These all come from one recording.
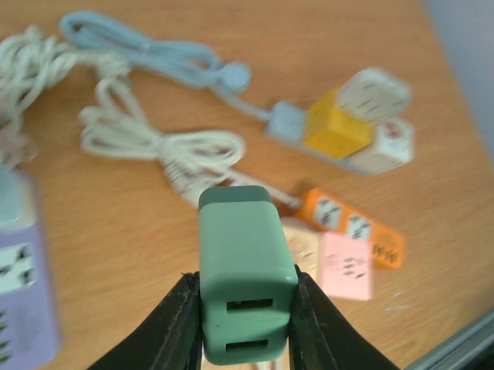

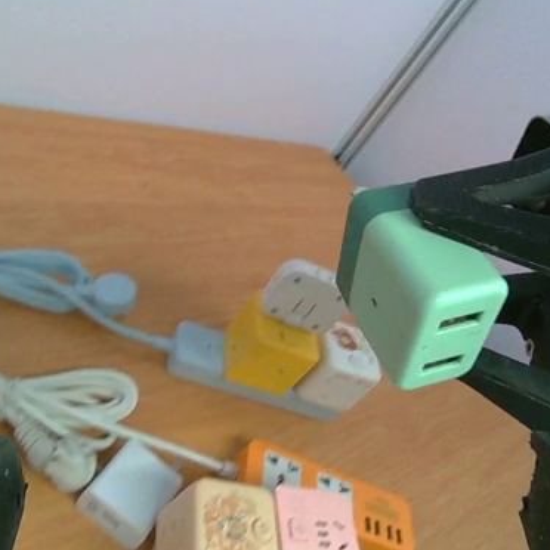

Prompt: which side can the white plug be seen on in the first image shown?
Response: right

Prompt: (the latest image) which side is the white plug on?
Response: left

